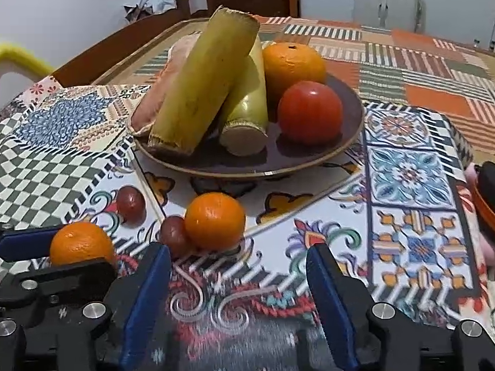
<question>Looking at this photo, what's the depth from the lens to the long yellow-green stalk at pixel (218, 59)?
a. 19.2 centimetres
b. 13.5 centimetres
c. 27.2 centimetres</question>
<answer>a</answer>
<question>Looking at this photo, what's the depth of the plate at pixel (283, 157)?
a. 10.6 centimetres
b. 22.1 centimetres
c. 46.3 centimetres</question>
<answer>b</answer>
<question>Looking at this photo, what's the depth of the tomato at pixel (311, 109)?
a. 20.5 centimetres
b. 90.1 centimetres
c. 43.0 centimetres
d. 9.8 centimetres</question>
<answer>a</answer>
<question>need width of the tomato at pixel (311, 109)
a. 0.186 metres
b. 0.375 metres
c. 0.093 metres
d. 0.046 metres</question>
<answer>d</answer>
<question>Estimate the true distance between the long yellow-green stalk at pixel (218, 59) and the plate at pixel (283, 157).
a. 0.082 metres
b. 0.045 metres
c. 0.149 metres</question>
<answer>a</answer>
